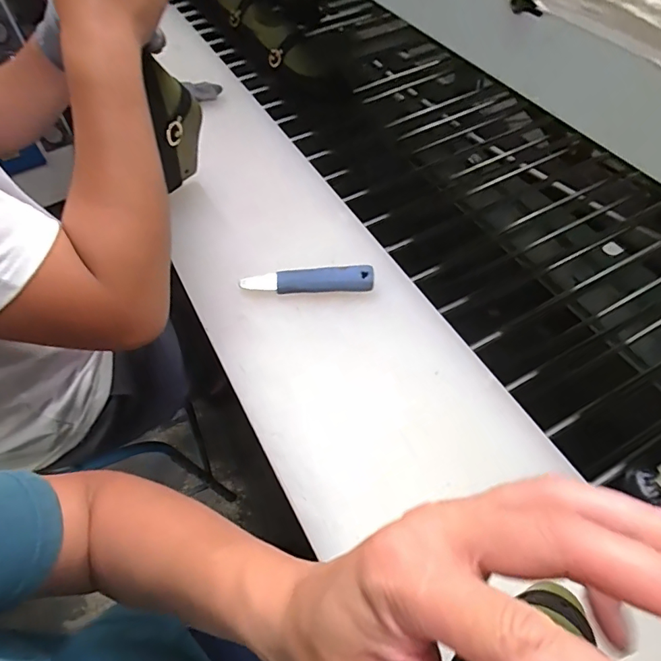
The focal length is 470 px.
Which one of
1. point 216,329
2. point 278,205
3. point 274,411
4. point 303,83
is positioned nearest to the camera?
point 274,411

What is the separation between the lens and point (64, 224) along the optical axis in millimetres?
392

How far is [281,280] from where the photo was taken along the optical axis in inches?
21.80

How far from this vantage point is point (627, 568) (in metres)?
0.142

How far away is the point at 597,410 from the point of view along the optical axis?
0.525 m

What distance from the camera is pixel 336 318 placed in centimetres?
53.4

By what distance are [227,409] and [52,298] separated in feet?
3.040

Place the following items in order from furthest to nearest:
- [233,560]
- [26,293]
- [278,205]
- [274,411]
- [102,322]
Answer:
[278,205] > [274,411] > [102,322] > [26,293] > [233,560]

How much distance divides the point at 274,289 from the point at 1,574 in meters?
0.364

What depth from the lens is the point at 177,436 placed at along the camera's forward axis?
1.255 meters

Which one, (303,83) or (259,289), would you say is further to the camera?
(303,83)

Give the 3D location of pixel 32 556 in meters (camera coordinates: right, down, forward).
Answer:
(-0.178, 0.135, 0.282)

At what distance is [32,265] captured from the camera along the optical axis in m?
0.348

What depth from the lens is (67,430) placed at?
24.07 inches

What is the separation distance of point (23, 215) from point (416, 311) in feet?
1.223

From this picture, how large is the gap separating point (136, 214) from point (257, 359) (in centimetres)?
19.6

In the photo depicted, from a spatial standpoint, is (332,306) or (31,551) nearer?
(31,551)

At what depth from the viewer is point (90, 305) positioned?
383 mm

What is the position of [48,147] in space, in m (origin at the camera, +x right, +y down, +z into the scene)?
(-0.961, -0.624, 1.611)

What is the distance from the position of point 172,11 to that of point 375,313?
1.058 m

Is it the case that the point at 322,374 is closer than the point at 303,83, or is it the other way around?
the point at 322,374

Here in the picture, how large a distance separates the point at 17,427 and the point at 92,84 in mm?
399

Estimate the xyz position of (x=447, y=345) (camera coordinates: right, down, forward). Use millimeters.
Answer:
(124, 16, 502)
